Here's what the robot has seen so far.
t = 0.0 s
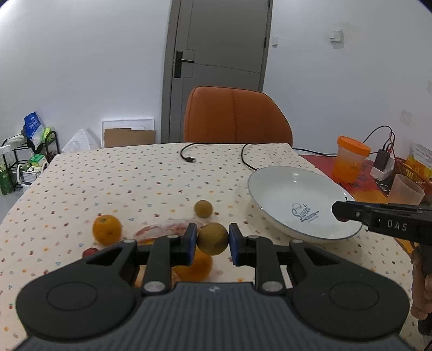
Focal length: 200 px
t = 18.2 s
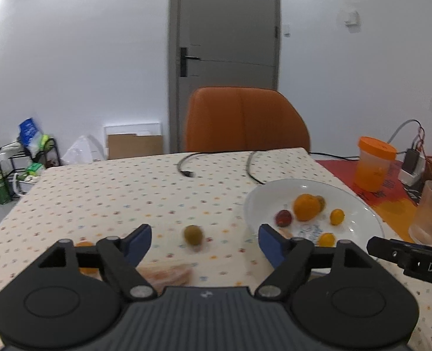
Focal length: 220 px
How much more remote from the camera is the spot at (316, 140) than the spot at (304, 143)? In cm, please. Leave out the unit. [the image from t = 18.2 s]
54.3

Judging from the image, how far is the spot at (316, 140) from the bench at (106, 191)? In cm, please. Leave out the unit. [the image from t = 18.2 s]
127.5

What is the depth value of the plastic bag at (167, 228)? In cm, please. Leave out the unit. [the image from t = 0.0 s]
20.8

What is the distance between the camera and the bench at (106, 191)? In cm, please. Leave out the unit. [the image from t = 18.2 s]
37.0

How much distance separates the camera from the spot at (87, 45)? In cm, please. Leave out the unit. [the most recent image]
122.8

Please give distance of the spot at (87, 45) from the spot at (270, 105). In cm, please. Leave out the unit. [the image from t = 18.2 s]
145.3

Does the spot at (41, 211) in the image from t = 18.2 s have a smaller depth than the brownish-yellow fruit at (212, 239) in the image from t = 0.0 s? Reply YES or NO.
NO

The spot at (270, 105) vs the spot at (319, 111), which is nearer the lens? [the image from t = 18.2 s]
spot at (270, 105)

